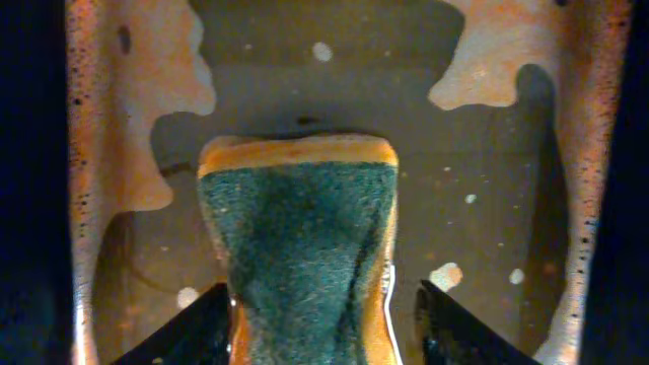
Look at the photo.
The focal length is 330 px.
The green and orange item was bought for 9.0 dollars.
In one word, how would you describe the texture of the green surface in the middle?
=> rough
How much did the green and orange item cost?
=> 9.0 dollars
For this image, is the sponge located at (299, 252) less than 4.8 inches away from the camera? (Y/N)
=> Y
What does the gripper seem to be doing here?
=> handling a sponge
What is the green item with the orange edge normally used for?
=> scrubbing and cleaning
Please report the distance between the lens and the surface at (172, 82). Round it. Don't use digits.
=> four inches
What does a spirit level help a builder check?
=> whether a surface is level
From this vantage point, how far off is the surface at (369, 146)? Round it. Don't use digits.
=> four inches
